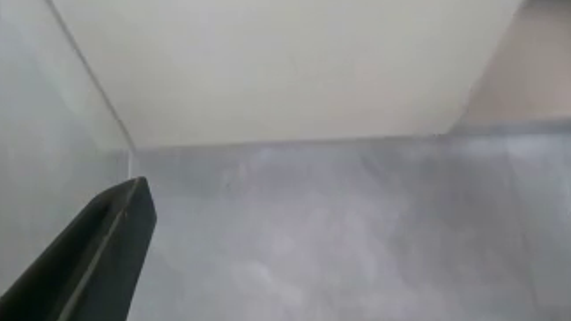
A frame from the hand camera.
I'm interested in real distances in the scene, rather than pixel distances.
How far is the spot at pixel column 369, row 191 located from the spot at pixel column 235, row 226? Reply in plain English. About 0.195 meters apart.
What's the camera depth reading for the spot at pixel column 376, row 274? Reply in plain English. 0.761 meters or so.
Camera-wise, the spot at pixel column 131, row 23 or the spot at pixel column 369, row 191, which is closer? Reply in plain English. Looks like the spot at pixel column 131, row 23.
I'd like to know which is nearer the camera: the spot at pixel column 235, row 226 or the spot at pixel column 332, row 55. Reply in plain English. The spot at pixel column 332, row 55 is closer.
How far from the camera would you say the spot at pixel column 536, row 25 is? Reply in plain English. About 0.770 meters from the camera.
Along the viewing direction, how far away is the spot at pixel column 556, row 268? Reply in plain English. Roughly 0.758 meters.
